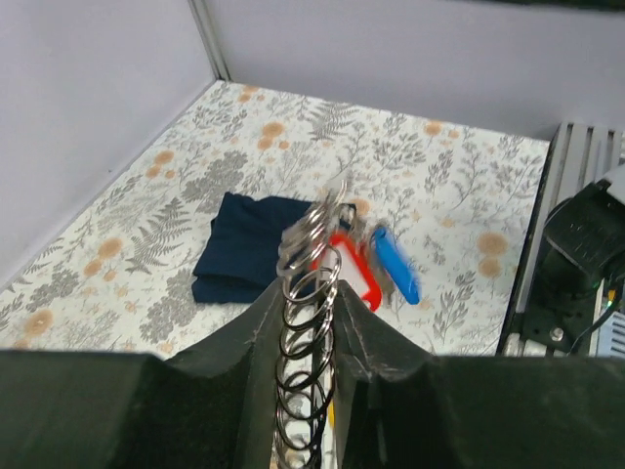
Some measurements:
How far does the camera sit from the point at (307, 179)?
65 centimeters

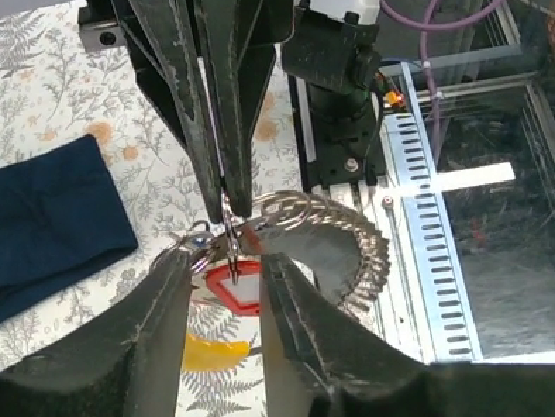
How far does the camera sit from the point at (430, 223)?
56 centimeters

